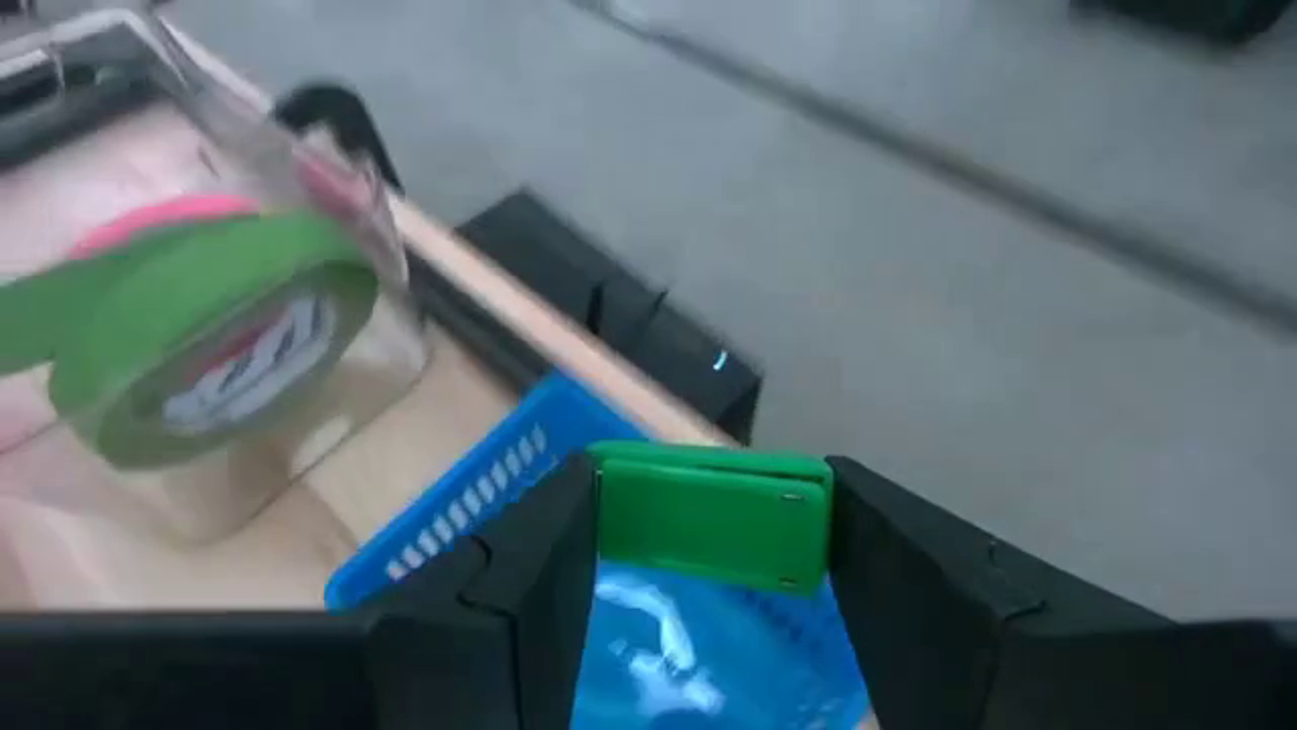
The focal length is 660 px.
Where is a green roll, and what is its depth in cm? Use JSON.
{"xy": [191, 327], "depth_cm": 21.3}
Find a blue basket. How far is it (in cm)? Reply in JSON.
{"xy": [795, 672], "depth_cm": 24.1}
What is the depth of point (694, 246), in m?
1.531
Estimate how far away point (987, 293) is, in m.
1.416
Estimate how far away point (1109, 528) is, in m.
1.115
